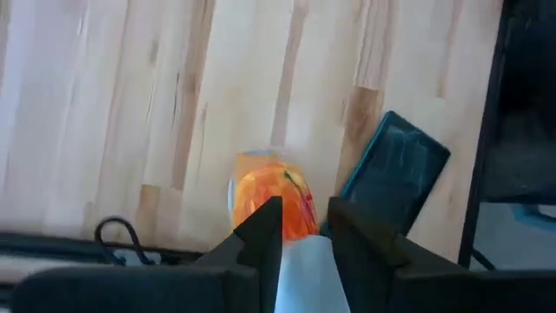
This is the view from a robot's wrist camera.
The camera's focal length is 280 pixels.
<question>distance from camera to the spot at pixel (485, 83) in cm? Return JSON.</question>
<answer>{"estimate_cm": 39.4}</answer>
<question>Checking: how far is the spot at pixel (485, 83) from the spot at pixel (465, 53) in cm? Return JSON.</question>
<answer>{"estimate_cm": 5.3}</answer>
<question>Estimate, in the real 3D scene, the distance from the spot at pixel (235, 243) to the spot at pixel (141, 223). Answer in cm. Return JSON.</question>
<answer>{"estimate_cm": 31.0}</answer>
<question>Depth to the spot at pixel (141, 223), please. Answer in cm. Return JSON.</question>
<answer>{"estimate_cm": 33.0}</answer>
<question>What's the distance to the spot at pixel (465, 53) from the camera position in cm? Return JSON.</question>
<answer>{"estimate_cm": 38.7}</answer>
